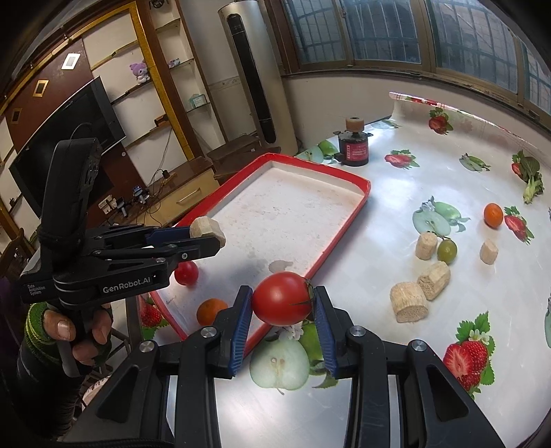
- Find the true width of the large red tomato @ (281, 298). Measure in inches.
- 1.3 in.
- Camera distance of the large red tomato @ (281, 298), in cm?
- 10.8 cm.
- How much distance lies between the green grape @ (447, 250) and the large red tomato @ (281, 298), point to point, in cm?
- 20.2 cm.
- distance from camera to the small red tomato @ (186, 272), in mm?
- 235 mm.
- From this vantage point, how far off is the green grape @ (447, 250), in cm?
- 18.4 cm.
